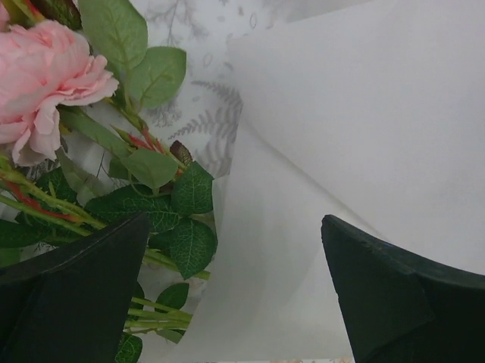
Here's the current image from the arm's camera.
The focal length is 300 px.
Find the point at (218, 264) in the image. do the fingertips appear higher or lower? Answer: higher
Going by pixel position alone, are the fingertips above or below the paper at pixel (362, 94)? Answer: below
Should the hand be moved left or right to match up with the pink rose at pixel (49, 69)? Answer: left
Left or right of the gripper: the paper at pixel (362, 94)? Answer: right
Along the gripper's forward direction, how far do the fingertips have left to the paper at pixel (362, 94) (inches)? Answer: 5.3 inches
